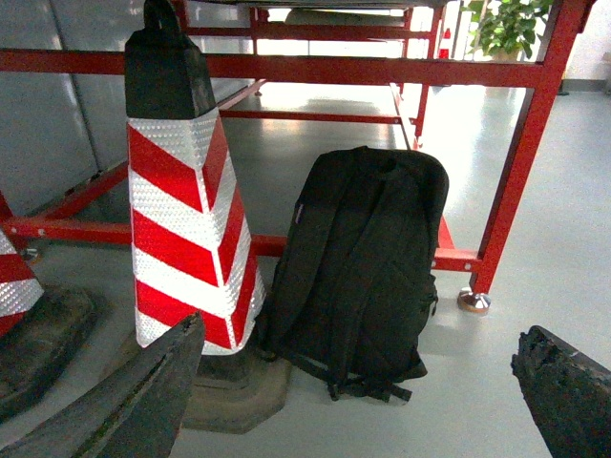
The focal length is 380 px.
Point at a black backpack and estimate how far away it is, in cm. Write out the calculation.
Location: (368, 259)
Edge pixels: (335, 400), (374, 149)
Size in the image = √((374 − 335)² + (400 − 149)²) = 254 px
Actual size ≈ 47.5 cm
Distance = focal length × actual size / size in the image = 380 × 47.5 / 254 = 71.1 cm
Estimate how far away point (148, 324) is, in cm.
68.1
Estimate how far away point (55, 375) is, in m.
0.759
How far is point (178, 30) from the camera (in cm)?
49.5
